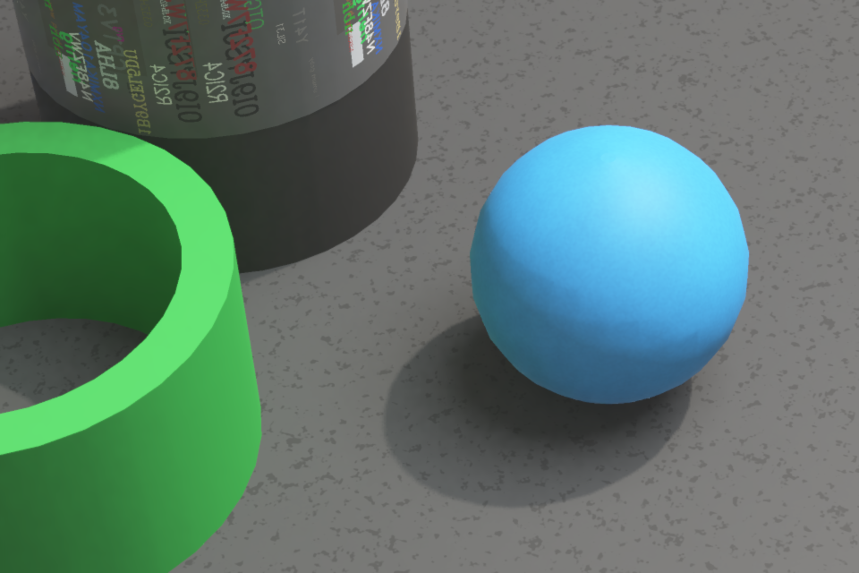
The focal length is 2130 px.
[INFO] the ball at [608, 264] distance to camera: 41 cm.
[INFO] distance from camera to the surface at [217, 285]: 41 cm.
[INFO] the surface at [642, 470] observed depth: 43 cm.
